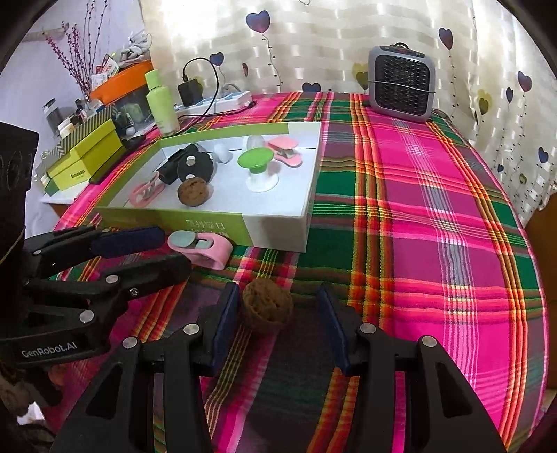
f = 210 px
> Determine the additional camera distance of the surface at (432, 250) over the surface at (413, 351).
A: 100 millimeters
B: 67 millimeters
B
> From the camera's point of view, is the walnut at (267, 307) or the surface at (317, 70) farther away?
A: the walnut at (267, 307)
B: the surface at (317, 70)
B
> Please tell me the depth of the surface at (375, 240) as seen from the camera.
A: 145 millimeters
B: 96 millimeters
A
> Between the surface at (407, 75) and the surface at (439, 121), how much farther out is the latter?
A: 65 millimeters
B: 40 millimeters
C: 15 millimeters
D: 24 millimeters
A
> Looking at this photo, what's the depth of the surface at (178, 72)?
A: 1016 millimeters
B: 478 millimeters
B
